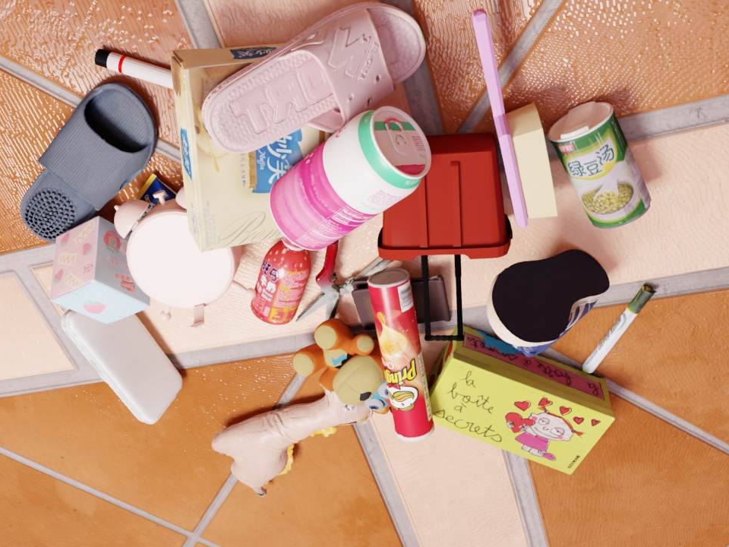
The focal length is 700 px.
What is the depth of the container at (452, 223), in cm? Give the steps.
Opposite edges: (489, 133), (426, 340)
True size parallel to the image plane: about 23.8 cm
Size in the image = sqrt((489 - 426)^2 + (340 - 133)^2) = 216 px
Distance = focal length * true size / size in the image = 700 * 23.8 / 216 = 77.1 cm
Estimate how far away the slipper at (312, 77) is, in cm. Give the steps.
Opposite edges: (216, 145), (416, 21)
True size parallel to the image plane: about 22.8 cm
Size in the image = sqrt((416 - 216)^2 + (145 - 21)^2) = 235 px
Distance = focal length * true size / size in the image = 700 * 22.8 / 235 = 67.9 cm
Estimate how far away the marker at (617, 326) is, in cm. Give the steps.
Opposite edges: (652, 285), (584, 371)
True size parallel to the image plane: about 13.7 cm
Size in the image = sqrt((652 - 584)^2 + (371 - 285)^2) = 110 px
Distance = focal length * true size / size in the image = 700 * 13.7 / 110 = 87.2 cm
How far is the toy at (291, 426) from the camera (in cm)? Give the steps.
Opposite edges: (246, 486), (362, 402)
True size parallel to the image plane: about 21.4 cm
Size in the image = sqrt((362 - 246)^2 + (486 - 402)^2) = 143 px
Distance = focal length * true size / size in the image = 700 * 21.4 / 143 = 104.8 cm
